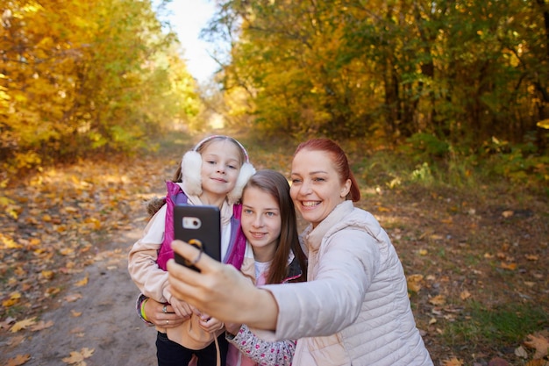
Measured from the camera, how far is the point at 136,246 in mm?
2111

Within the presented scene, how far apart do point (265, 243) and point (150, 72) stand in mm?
12634

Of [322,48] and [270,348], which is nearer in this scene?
[270,348]

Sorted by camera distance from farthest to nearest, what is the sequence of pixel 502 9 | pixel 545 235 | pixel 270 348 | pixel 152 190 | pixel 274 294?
pixel 152 190 > pixel 502 9 > pixel 545 235 > pixel 270 348 > pixel 274 294

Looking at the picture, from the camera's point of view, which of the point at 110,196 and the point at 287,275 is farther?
the point at 110,196

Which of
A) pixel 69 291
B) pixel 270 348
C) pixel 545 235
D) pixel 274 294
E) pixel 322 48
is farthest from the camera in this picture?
pixel 322 48

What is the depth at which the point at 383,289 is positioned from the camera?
1625 millimetres

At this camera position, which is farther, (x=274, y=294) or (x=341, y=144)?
(x=341, y=144)

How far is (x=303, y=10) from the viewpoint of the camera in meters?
11.7

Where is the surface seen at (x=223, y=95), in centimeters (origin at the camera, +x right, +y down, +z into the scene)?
(-443, -758, 3184)

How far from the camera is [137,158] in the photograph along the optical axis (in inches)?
541

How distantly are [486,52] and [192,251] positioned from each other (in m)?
8.90

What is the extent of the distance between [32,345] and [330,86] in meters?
12.0

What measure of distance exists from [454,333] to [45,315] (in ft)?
14.0

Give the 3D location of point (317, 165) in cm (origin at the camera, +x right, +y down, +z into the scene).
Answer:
(22, -9, 187)

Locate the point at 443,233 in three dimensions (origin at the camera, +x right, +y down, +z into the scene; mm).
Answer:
(2695, 798, 5883)

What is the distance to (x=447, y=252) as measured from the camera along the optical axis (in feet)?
17.1

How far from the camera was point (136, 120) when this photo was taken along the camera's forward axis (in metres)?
15.7

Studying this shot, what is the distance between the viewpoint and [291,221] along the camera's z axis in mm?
2293

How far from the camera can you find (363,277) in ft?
4.39

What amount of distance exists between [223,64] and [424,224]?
1678 centimetres

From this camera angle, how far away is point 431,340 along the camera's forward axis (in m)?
3.46

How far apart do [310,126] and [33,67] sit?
33.0 ft
